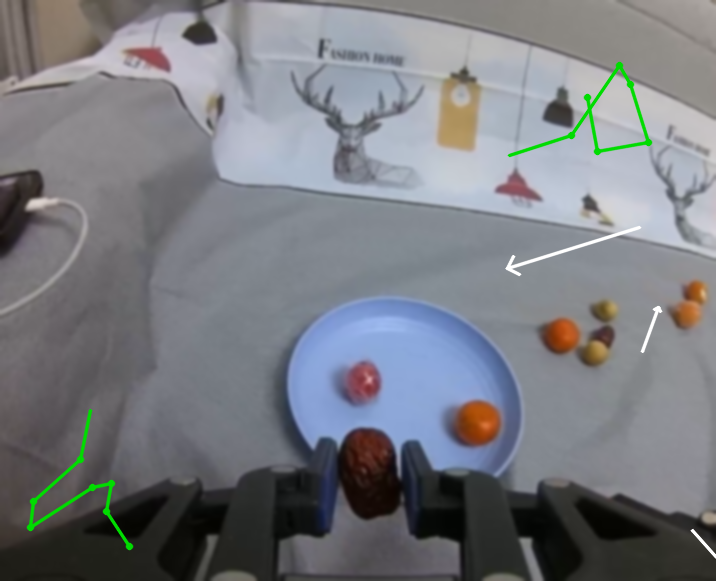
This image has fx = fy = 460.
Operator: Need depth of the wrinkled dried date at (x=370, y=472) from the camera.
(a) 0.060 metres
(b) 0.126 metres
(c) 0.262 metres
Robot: b
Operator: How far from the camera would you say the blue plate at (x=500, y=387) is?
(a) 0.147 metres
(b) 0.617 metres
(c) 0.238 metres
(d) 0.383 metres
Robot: d
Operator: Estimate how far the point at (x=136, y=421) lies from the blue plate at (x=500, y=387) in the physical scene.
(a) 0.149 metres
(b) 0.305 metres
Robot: b
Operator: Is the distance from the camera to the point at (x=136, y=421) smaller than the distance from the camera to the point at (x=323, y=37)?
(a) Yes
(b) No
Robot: a
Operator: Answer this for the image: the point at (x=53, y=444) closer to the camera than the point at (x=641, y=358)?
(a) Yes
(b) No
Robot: a
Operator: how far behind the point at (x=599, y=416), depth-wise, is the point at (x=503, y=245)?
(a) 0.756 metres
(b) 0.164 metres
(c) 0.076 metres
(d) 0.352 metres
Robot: b
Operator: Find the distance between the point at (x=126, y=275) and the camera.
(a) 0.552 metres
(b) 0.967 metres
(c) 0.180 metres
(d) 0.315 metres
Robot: d
